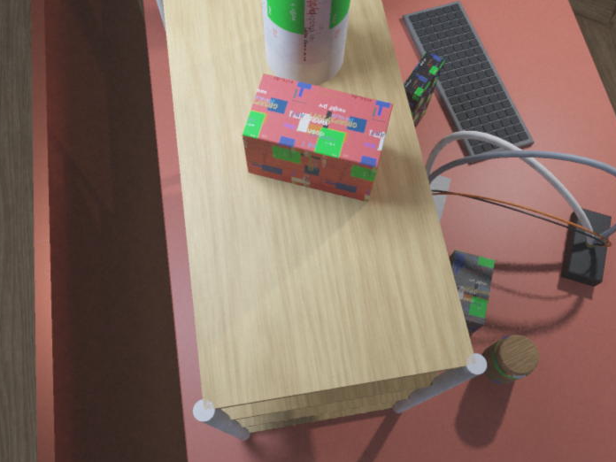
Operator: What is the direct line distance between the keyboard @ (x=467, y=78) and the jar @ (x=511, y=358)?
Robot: 23 inches
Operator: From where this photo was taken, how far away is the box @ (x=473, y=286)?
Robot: 39 inches
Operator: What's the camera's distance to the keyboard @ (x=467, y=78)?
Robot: 47 inches
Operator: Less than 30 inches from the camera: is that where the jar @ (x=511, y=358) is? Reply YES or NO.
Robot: NO
